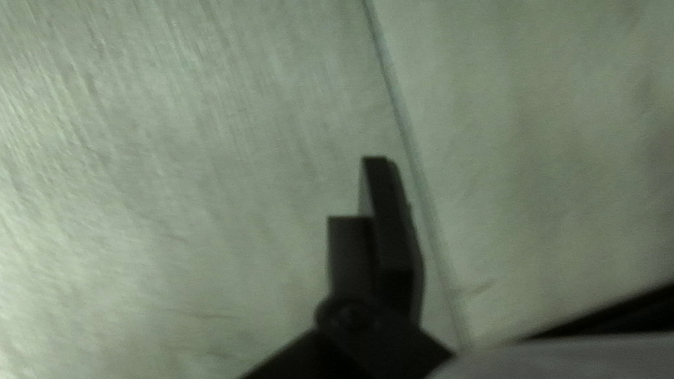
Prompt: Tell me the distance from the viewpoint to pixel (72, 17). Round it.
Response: About 0.34 m

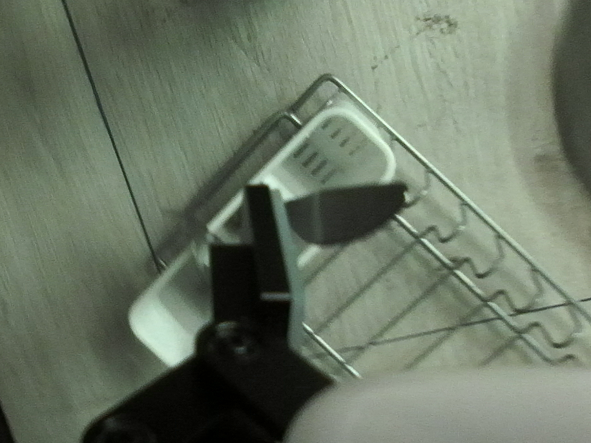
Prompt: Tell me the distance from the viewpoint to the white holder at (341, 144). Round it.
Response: About 0.32 m

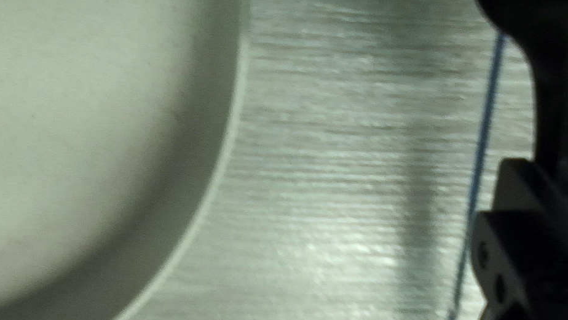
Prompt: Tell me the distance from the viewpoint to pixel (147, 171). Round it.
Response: About 0.20 m

